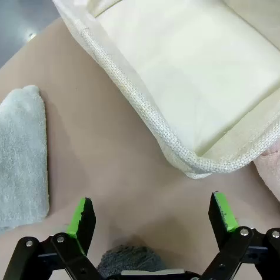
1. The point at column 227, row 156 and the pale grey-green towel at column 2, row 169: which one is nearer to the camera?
The point at column 227, row 156.
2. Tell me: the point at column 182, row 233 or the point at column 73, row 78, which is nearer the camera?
The point at column 182, row 233.
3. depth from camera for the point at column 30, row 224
26.1cm.
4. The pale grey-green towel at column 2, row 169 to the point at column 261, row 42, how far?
35.0cm.
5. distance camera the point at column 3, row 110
22.6cm.
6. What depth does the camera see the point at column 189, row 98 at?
24.1cm.
